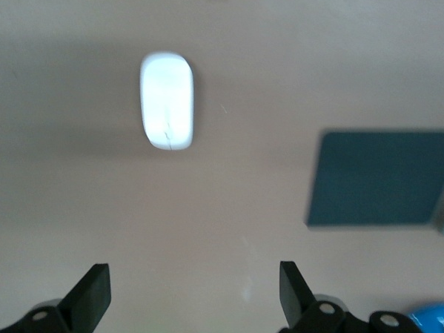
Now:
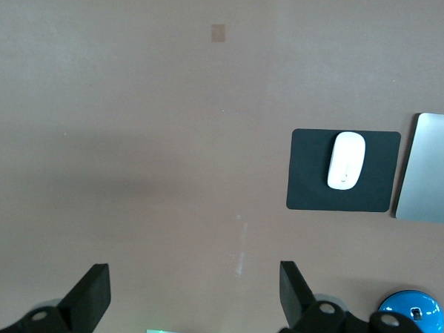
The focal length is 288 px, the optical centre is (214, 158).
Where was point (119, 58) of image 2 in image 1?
[55, 35]
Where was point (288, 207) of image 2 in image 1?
[308, 227]
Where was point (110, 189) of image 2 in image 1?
[73, 217]
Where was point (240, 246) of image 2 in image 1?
[247, 271]
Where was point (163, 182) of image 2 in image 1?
[144, 207]
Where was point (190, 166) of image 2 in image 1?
[180, 186]
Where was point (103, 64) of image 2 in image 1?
[30, 45]
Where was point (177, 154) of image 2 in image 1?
[160, 172]
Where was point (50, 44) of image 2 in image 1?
out of view
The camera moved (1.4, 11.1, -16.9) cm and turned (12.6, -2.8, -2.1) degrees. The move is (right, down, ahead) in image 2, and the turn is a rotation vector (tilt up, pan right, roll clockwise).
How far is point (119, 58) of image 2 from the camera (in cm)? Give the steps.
Same point in image 1: (55, 35)
Lens distortion: small
Corrected for the turn = (55, 35) rotated by (-12.6, 2.8, 2.1) degrees = (86, 102)
Shift in y = 102 - 58 = 44 px
Pixels from centre = 102 - 158 = -56 px
Depth = (focal length * move down - pixels from centre * move ahead) / shift = (288 * 11.1 - (-56) * (-16.9)) / 44 = (3196.8 - 946.4) / 44 = 2250.4 / 44 = 51.1 cm
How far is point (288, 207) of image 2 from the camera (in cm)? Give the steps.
Same point in image 1: (308, 227)
Lens distortion: small
Corrected for the turn = (308, 227) rotated by (-12.6, 2.8, 2.1) degrees = (329, 305)
Shift in y = 305 - 207 = 98 px
Pixels from centre = 305 - 158 = 147 px
Depth = (focal length * move down - pixels from centre * move ahead) / shift = (288 * 11.1 - 147 * (-16.9)) / 98 = (3196.8 - (-2484.3)) / 98 = 5681.1 / 98 = 58.0 cm
